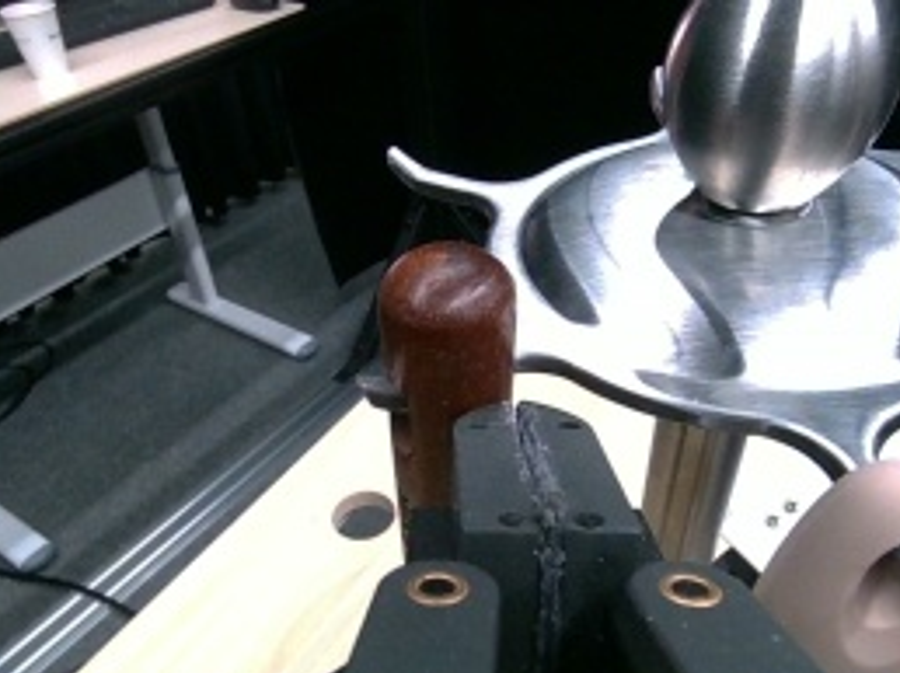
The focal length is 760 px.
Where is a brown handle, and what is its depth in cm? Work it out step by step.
Location: (448, 298)
Opposite edges: (388, 378), (511, 378)
Apparent span = 511 - 388 = 123 px
True span ~ 1.7 cm
Distance from the camera = focal length * true span / apparent span = 760 * 1.7 / 123 = 10.5 cm
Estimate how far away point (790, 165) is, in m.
0.104
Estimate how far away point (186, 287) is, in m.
2.082
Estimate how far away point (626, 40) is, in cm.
132.7
